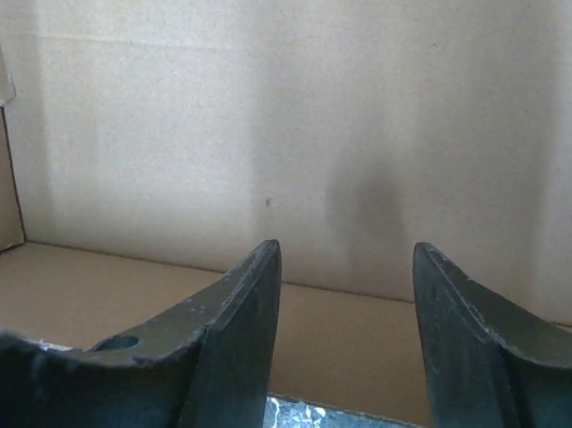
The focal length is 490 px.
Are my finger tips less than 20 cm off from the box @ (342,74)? yes
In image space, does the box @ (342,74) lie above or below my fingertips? above
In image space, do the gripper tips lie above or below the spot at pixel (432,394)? above
